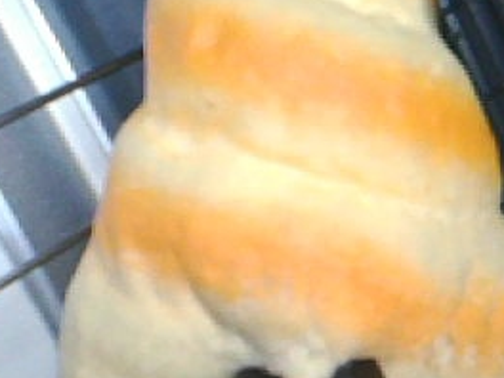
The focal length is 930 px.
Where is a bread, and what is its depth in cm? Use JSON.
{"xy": [298, 220], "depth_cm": 11.1}
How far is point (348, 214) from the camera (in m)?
0.113
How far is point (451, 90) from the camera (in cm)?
12.7
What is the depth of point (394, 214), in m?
0.116
